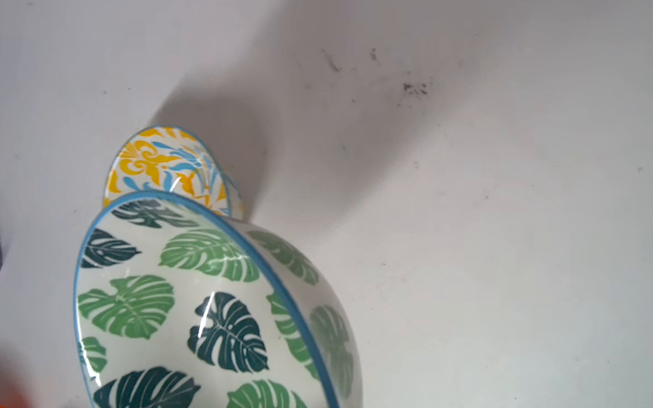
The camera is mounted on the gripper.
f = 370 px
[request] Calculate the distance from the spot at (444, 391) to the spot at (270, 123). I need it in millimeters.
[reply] ~221 mm
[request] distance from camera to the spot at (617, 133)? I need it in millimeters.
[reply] ~207 mm
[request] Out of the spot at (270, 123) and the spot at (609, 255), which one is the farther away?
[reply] the spot at (270, 123)
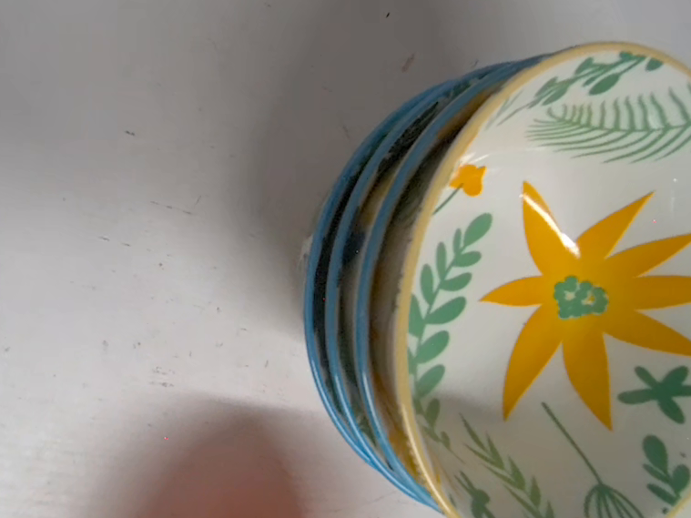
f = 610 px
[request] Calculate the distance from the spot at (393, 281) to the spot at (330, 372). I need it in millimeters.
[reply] ~41 mm
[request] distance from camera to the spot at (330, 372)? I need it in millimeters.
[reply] ~173 mm
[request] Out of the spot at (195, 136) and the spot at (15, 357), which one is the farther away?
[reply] the spot at (195, 136)
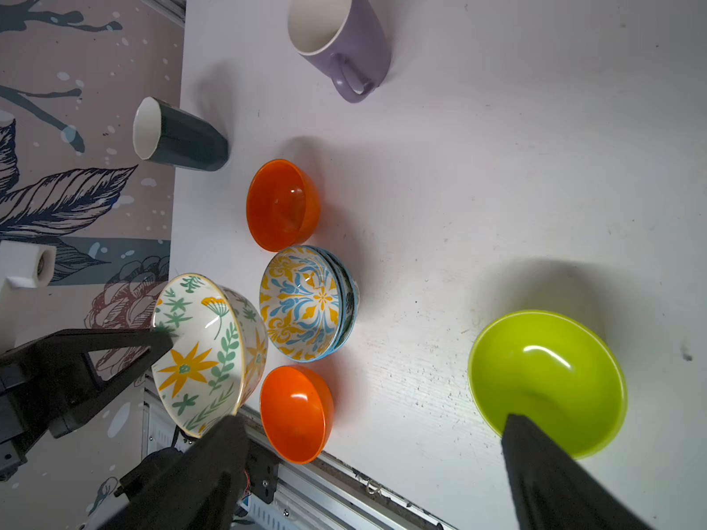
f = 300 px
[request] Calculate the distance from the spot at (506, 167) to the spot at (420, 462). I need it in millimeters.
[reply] ~317 mm
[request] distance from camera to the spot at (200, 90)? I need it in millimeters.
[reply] ~561 mm
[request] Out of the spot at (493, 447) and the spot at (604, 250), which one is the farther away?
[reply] the spot at (493, 447)
